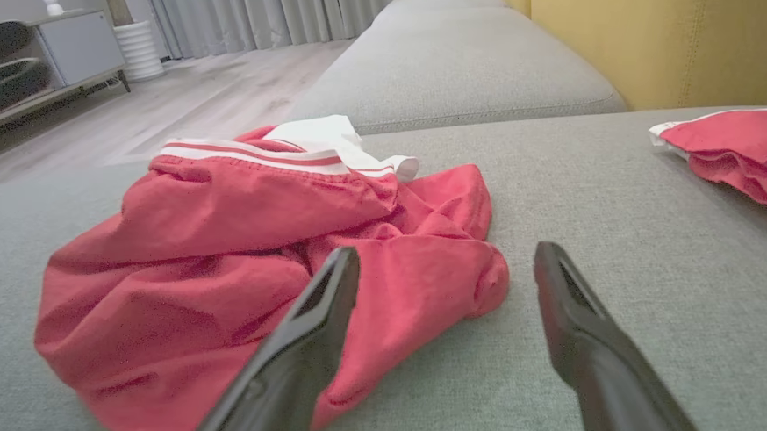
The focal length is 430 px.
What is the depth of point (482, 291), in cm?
20.8
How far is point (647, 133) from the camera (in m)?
0.393
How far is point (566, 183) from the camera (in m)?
0.320
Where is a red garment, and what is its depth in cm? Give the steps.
Position in the image: (172, 287)
Edge pixels: (36, 325), (483, 240)
Apparent size = sqrt((483 - 36)^2 + (325 - 240)^2) = 455 px
Physical size ≈ 20.2 cm
Distance = focal length * physical size / apparent size = 430 * 20.2 / 455 = 19.1 cm
